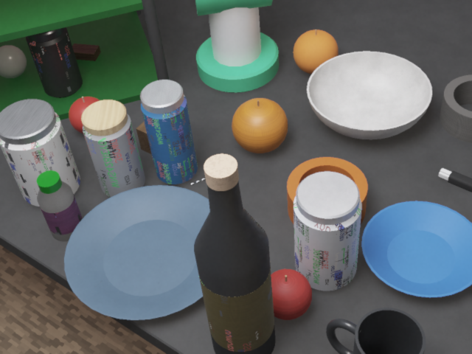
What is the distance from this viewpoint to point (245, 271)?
667 mm

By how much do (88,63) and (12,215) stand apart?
13.56 inches

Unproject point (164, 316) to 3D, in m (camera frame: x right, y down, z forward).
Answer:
(-0.086, 0.168, 0.831)

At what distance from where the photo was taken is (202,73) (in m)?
1.155

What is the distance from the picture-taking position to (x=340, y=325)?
29.04 inches

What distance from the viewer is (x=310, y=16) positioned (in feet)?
4.212

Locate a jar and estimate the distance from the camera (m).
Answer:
(169, 131), 0.931 m

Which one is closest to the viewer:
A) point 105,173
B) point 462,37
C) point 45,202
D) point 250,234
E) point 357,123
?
point 250,234

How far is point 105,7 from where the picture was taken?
1.030 metres

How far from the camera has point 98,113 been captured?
3.020 feet

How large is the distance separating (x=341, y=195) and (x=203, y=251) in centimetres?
19.4

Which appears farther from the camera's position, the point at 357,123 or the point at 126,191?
the point at 357,123

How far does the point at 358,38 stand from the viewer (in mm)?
1225

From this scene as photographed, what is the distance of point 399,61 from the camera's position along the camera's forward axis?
109.2 cm

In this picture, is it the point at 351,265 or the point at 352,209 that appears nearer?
the point at 352,209

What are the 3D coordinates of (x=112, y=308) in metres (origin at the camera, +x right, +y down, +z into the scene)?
(-0.153, 0.163, 0.851)

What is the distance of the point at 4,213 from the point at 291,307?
1.502 feet

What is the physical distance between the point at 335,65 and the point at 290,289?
444 mm
